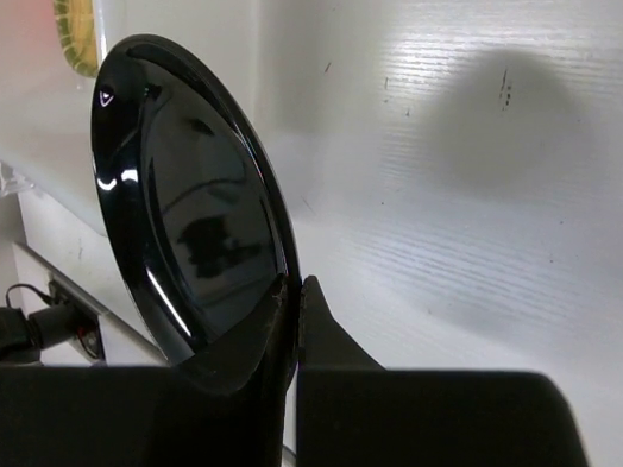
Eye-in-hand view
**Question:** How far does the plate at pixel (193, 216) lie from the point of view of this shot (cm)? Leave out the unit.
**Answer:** 19.4

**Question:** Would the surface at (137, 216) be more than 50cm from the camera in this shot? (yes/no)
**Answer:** No

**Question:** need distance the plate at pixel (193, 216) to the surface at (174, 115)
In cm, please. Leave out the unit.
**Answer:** 4.2

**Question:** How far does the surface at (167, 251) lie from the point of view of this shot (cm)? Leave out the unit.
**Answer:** 21.3

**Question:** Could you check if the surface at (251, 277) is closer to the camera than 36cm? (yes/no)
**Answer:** Yes

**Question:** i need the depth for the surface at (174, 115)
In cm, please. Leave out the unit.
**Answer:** 17.4

